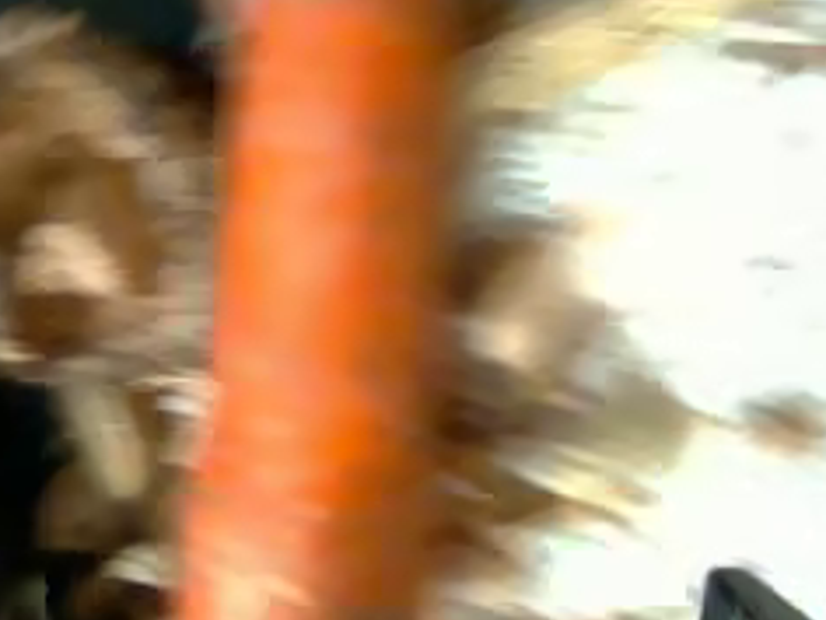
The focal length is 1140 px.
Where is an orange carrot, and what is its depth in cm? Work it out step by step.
Pixel: (330, 229)
Opposite edges: (219, 258), (446, 277)
Size in pixels = sqrt((446 - 219)**2 + (277 - 258)**2) = 228 px
Real size ~ 2.5 cm
Depth = focal length * real size / size in pixels = 1140 * 2.5 / 228 = 12.5 cm
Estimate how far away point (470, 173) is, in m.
0.140
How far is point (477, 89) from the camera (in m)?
0.137
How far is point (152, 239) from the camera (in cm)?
13.8
